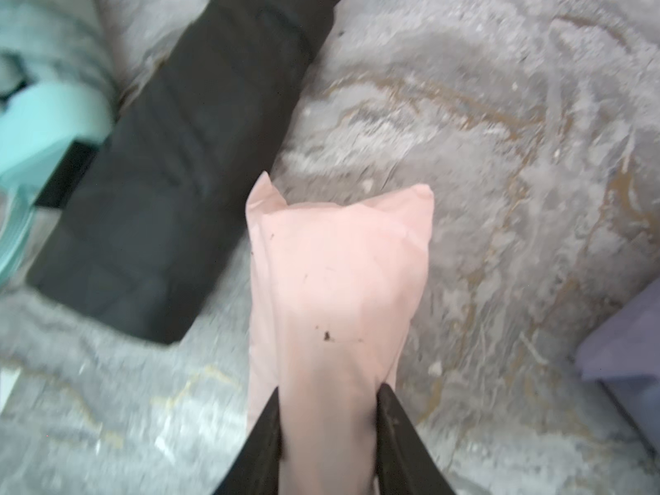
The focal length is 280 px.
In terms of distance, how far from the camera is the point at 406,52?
14.2 centimetres

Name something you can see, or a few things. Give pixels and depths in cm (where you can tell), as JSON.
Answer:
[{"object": "gray counter", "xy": [510, 128], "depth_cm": 13.7}, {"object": "pink sleeve", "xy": [340, 265]}, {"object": "black umbrella", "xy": [177, 171], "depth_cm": 10.5}]

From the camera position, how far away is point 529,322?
129mm

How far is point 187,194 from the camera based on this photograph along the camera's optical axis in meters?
0.10

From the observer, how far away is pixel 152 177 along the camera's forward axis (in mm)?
104

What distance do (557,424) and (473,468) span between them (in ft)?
0.14

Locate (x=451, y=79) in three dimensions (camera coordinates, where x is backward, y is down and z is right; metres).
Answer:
(-0.140, -0.080, 0.063)

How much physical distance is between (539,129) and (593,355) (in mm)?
99

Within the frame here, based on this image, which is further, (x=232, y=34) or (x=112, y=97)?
(x=112, y=97)

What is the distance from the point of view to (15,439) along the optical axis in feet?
0.45

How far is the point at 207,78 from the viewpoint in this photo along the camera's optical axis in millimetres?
109

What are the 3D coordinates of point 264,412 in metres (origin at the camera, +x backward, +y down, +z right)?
(-0.080, 0.044, -0.019)

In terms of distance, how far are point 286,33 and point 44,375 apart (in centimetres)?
18.8

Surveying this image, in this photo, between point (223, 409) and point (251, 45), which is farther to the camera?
point (223, 409)

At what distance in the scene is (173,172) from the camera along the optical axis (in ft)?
0.34

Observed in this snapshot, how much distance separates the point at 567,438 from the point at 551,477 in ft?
0.06

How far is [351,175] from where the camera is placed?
0.14 metres
